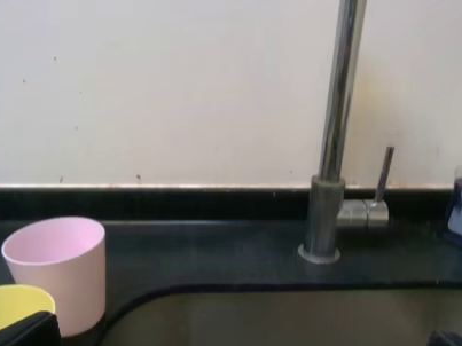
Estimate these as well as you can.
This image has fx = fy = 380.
What's the forward offset of the faucet located at 342,115 from the fingertips along the tool axis? No need to be exact. Say it as you would aloud.
Answer: thirty centimetres
Hey, is the hand aimed at the faucet located at 342,115 to within about 4.9 centimetres?
Answer: no
